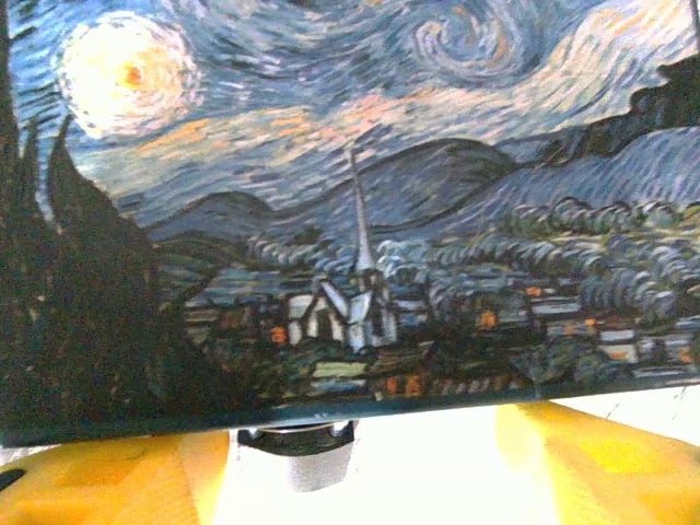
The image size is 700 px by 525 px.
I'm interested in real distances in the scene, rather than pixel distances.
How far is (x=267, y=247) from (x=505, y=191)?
4.5cm

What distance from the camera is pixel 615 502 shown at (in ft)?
0.18

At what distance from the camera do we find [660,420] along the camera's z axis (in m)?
0.15

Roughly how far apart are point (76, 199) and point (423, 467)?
5.03 inches

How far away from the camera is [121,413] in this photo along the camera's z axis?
69 millimetres

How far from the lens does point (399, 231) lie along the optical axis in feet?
0.25

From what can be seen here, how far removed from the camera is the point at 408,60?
7.8 cm

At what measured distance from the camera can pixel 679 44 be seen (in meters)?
0.08

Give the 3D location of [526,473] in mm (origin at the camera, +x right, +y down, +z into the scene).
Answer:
(31, 38, 76)

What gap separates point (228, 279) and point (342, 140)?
0.104ft

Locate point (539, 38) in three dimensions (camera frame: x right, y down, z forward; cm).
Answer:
(3.6, -4.3, 8.1)

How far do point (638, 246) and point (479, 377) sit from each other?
4.0 centimetres

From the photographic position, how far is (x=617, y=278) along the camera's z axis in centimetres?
8.0

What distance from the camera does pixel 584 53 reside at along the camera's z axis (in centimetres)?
8.2

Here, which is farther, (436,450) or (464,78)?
(436,450)
